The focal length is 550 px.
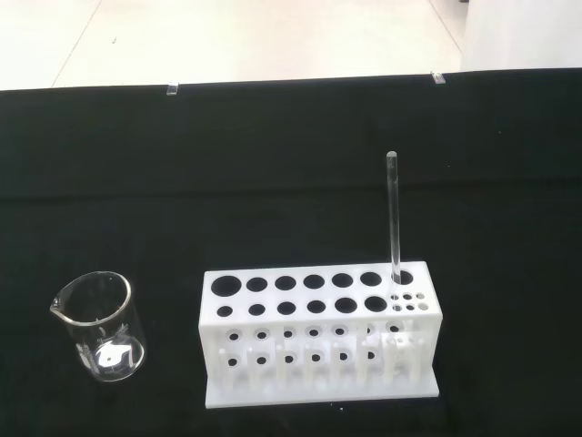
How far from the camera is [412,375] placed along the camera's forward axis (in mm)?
552

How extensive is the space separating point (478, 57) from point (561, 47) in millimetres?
581

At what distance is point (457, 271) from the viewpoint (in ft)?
2.221

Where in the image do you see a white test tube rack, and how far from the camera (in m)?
(317, 334), 0.541 m

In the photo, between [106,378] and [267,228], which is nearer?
[106,378]

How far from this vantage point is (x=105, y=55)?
9.351ft

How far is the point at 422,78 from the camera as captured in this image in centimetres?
105.6

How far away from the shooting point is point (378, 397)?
548mm

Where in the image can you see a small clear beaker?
[101, 326]

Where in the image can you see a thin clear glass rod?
(393, 218)

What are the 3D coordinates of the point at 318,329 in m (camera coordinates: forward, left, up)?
(0.528, -0.024, -0.105)

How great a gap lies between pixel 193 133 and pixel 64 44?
2.418 metres

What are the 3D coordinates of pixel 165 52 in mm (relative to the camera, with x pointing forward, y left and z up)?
(2868, 654, 856)

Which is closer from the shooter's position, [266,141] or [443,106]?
[266,141]

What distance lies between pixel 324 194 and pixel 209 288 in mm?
296

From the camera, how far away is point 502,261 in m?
0.689

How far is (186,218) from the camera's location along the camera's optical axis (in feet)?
2.503

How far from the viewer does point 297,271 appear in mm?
563

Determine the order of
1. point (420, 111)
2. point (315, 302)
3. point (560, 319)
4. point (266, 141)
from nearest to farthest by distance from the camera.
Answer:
point (315, 302) → point (560, 319) → point (266, 141) → point (420, 111)

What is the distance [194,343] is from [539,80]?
81.3 centimetres
